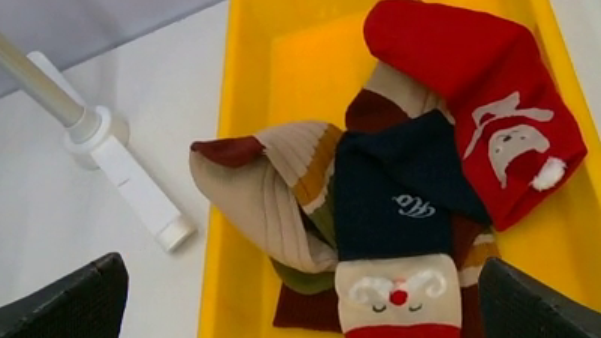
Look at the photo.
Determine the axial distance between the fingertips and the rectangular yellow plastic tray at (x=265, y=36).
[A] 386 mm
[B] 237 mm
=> A
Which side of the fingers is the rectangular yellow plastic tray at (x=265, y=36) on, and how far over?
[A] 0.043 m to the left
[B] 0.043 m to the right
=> A
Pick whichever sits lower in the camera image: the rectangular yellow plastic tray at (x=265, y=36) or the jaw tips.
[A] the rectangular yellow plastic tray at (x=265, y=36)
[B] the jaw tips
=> B
